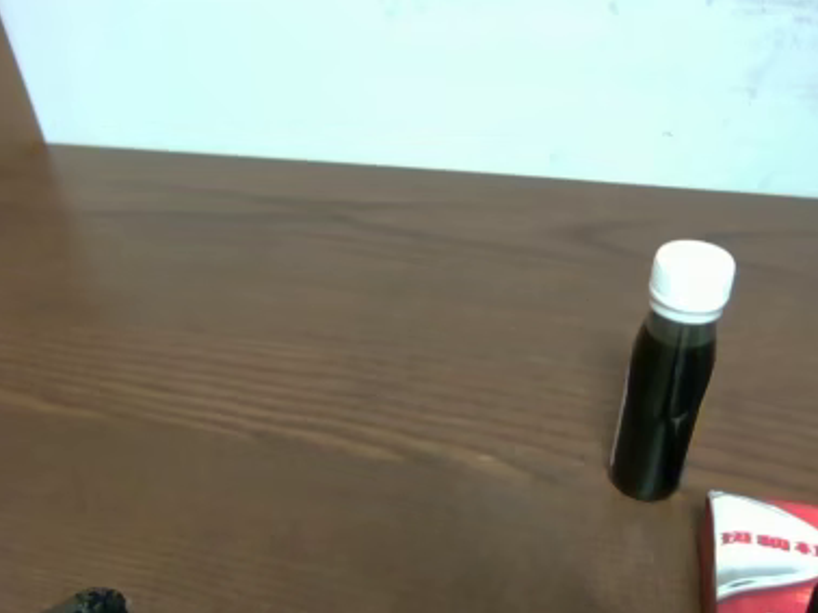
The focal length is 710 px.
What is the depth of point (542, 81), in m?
0.545
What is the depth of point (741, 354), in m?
0.401
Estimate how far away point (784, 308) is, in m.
0.436
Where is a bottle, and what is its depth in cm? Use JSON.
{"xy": [693, 265], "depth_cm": 25.3}
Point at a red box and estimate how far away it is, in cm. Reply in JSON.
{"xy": [780, 544], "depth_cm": 25.7}
